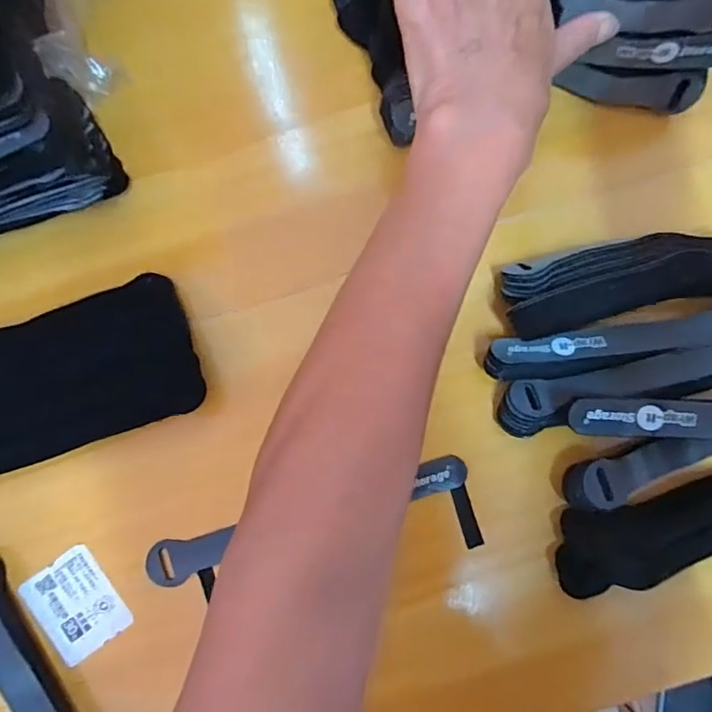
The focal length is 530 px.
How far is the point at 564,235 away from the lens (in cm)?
33.9

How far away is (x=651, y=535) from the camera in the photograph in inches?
11.65

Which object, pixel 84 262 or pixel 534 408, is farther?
pixel 84 262

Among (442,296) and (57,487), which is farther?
(57,487)

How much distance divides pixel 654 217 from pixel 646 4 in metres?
0.112

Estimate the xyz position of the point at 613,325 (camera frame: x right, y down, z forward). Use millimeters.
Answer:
(153, -16, 318)

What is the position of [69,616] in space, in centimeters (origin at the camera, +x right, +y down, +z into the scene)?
(-17.5, 16.1, 30.9)

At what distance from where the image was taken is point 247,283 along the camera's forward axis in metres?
0.345

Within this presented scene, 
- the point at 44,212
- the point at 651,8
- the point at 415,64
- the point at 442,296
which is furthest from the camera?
the point at 44,212

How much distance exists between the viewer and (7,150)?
287 mm

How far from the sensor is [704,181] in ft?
1.116

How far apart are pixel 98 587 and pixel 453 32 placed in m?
0.358

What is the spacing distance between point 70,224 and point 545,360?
0.306 meters

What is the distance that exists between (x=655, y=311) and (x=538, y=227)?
86mm

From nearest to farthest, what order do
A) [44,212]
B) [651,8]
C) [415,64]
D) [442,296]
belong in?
[442,296]
[415,64]
[651,8]
[44,212]

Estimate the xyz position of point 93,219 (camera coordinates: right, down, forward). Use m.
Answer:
(-0.168, -0.084, 0.348)

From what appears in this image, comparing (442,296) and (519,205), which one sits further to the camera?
(519,205)

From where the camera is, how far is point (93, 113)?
0.351 metres

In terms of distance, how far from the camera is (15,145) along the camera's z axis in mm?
287

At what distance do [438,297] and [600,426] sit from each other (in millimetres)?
135

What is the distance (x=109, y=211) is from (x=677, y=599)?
16.95 inches

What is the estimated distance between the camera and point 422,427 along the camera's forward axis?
0.218 m

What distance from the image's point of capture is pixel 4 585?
0.310 meters
